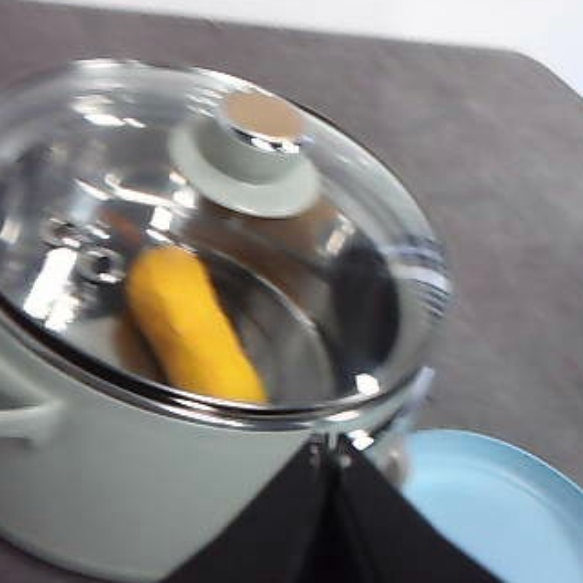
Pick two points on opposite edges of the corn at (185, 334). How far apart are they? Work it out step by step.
Real size: about 4.2 cm
Endpoints: (151, 352), (224, 315)
Size in the image = sqrt((224 - 151)^2 + (352 - 315)^2) = 82 px
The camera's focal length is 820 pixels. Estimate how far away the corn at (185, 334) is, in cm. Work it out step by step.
Depth = focal length * real size / size in the image = 820 * 4.2 / 82 = 42.0 cm
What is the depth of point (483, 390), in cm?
59.4
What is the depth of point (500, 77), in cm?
109.5
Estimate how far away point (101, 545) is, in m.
0.345
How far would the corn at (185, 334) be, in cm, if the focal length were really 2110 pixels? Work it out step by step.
Depth = focal length * real size / size in the image = 2110 * 4.2 / 82 = 108.1 cm
